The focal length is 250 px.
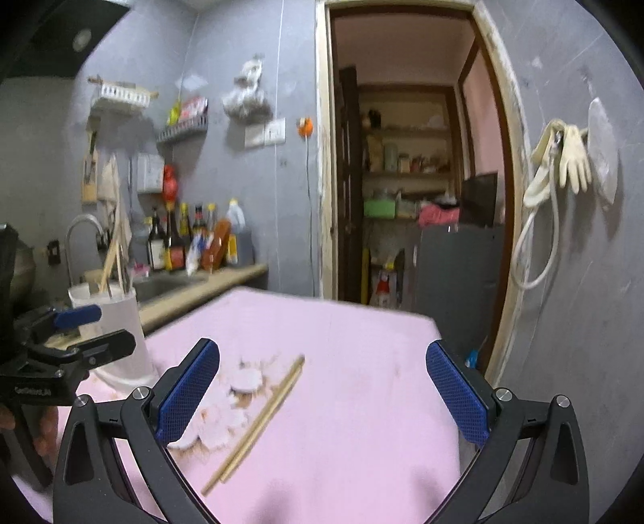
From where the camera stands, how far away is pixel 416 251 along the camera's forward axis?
1201 mm

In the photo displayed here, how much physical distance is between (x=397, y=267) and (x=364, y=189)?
73.4cm

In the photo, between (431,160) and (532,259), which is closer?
(532,259)

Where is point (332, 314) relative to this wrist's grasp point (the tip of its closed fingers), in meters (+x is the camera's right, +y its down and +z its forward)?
(0.023, 0.051, 0.344)

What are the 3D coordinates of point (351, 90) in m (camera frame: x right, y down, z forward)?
(0.227, -1.279, 1.432)

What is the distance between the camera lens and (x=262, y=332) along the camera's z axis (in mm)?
409

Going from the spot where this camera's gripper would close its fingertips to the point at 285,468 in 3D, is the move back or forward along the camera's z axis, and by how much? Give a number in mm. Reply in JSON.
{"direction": "forward", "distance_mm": 33}

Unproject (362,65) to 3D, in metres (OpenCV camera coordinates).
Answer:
(0.381, -1.804, 1.630)

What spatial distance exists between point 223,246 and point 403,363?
0.735 metres

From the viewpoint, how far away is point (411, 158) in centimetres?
184.8

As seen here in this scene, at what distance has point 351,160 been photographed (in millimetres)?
1565

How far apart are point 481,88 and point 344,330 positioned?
169.8 centimetres

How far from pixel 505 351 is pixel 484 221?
689mm

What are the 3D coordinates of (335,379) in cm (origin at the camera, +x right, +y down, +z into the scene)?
(2.1, 14.0, 29.1)

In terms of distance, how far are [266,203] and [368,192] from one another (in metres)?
1.342

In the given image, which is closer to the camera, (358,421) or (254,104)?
(358,421)

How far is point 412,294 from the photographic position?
1.283m

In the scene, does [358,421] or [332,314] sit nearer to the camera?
[358,421]

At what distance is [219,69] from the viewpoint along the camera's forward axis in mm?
803

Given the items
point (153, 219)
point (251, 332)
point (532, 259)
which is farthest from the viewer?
point (153, 219)

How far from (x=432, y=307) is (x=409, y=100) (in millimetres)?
1801

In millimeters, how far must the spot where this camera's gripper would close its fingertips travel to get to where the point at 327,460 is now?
138

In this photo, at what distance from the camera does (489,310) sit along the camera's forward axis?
1069mm

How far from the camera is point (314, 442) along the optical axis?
19.3 centimetres

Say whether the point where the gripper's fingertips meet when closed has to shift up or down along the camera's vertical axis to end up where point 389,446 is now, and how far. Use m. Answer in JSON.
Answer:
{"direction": "down", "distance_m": 0.127}

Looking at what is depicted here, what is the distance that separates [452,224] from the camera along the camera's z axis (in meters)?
1.511

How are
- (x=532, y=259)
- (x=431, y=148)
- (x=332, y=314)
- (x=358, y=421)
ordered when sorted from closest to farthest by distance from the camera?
(x=358, y=421), (x=332, y=314), (x=532, y=259), (x=431, y=148)
